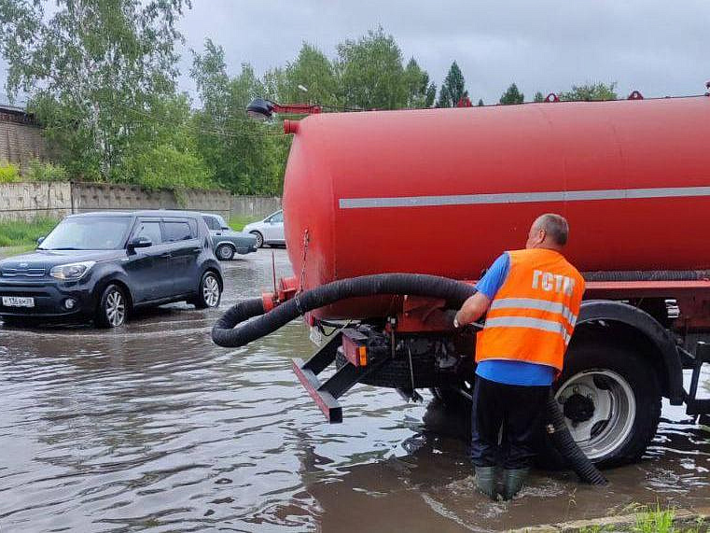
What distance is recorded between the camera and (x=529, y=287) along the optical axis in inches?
176

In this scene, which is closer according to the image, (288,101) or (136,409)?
(136,409)

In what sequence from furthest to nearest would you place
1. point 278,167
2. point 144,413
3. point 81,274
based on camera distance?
point 278,167 → point 81,274 → point 144,413

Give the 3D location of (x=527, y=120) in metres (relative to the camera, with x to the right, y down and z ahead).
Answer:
(1.25, -1.05, 5.51)

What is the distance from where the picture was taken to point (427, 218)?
5.16 meters

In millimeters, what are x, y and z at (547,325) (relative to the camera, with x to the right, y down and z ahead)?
(1132, 347, 4494)

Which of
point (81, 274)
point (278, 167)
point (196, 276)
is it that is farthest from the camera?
point (278, 167)

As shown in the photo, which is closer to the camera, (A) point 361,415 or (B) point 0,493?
(B) point 0,493

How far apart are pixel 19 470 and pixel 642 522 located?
3.97m

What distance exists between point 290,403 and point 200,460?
171 centimetres

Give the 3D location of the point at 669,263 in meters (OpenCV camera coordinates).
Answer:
(2.26, -0.02, 5.51)

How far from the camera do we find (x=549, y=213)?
5.29 m

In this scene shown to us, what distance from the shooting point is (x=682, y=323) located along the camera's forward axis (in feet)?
18.3

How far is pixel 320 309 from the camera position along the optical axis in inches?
224

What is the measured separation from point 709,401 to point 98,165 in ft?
122

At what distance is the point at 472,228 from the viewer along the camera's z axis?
522 centimetres

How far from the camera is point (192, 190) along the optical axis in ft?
140

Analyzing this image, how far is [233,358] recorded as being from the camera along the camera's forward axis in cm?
916

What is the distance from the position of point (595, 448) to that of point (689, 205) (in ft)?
5.98

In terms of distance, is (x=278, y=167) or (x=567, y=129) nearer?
(x=567, y=129)

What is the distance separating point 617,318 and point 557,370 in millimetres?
774

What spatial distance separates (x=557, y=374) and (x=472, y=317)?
2.10ft

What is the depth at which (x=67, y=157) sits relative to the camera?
3892 centimetres
